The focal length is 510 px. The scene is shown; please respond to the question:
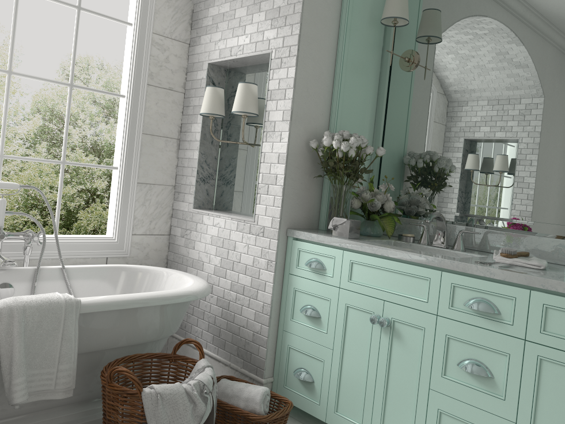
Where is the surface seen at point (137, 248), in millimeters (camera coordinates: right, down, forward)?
(-1083, 275, 3832)

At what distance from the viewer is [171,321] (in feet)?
9.58

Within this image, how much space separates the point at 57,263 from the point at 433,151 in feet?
8.51

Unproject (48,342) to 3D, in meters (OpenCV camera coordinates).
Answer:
(-1.05, 0.58, 2.31)

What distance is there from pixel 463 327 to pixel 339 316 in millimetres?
725

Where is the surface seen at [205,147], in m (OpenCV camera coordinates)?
(-0.58, -0.48, 3.82)

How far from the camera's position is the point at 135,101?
12.1 ft

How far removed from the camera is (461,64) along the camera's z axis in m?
3.17

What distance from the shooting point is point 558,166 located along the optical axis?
108 inches

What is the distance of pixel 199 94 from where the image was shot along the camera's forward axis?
12.5 feet

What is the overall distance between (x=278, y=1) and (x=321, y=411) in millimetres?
2502

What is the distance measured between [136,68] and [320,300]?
212 centimetres

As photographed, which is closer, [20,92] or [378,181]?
[378,181]

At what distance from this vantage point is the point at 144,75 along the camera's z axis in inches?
145

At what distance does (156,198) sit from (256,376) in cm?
153

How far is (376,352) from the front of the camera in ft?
8.83

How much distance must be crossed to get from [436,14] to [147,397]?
2.83 m

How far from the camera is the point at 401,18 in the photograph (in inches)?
125

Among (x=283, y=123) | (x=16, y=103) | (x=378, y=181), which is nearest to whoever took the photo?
(x=283, y=123)

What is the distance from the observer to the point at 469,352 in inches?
92.4

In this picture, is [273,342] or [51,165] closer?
[273,342]

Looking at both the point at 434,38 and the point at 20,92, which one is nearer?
the point at 434,38

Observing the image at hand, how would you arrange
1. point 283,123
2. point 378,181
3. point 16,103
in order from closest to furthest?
point 283,123 < point 378,181 < point 16,103
